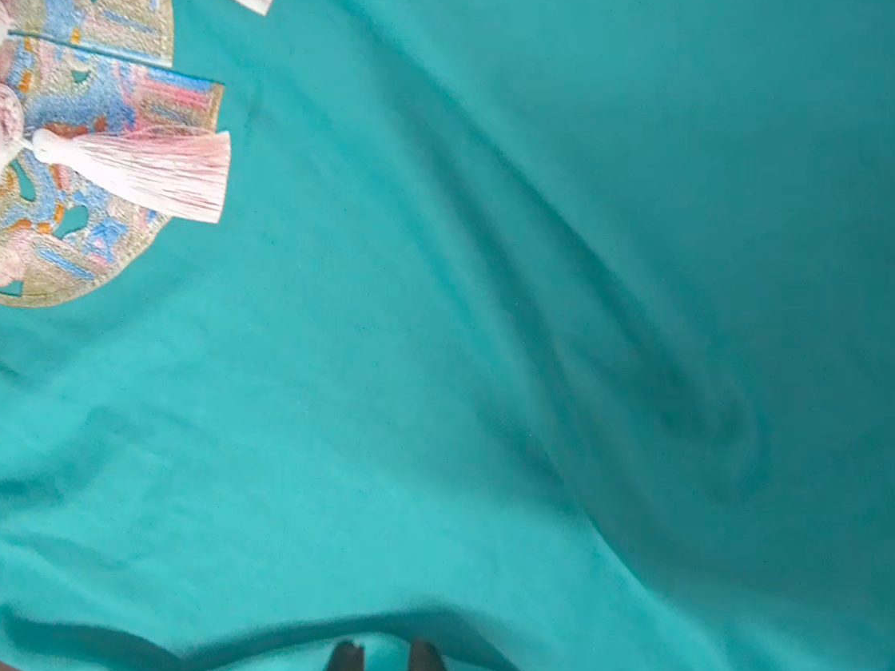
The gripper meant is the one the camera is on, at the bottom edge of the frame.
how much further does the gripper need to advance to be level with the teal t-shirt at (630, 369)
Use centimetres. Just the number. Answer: 5.4
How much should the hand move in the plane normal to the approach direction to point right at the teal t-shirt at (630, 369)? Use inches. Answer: 2.4 to the right; 1.0 up
